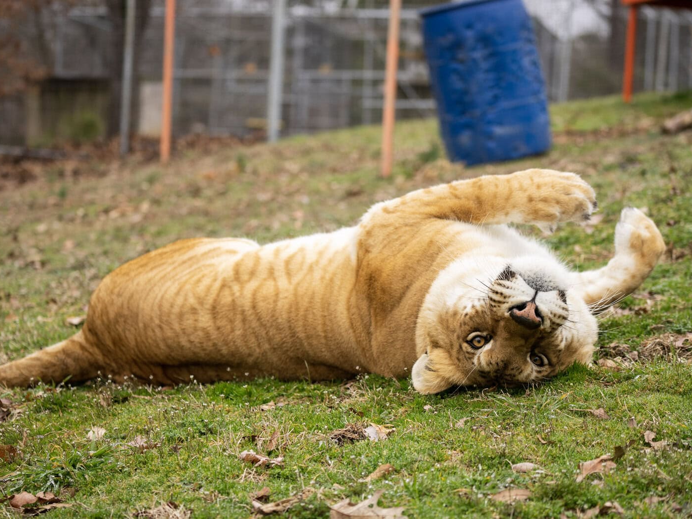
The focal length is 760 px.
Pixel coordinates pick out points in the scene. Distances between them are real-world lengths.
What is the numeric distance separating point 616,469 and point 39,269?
665 cm

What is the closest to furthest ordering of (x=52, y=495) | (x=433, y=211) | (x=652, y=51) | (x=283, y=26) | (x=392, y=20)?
(x=52, y=495) < (x=433, y=211) < (x=392, y=20) < (x=283, y=26) < (x=652, y=51)

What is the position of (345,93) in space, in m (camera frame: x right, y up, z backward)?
(-0.02, 3.71, -16.97)

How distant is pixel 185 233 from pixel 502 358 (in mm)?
5651

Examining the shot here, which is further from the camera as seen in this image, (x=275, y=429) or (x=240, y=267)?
(x=240, y=267)

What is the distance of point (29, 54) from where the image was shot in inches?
655

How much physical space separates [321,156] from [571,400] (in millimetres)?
9402

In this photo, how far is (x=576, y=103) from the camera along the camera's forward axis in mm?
14828

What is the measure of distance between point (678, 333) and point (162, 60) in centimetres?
1541

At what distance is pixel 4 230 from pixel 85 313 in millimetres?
4675

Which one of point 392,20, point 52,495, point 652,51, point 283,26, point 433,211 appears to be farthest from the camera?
point 652,51

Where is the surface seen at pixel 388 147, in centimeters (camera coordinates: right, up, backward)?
(55, 144, -976)

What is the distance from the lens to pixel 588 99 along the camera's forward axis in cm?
1612

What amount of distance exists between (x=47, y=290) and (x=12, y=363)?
7.61 feet

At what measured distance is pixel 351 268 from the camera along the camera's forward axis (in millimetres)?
4309

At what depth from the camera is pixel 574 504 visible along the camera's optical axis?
255 centimetres

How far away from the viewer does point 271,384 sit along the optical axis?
4.28m

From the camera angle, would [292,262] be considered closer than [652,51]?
Yes

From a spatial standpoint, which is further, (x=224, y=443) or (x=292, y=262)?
(x=292, y=262)

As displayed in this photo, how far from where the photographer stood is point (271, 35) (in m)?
16.7

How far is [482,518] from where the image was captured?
250 centimetres

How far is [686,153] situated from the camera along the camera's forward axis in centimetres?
747

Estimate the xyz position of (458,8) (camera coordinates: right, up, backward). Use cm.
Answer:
(137, 304, -920)
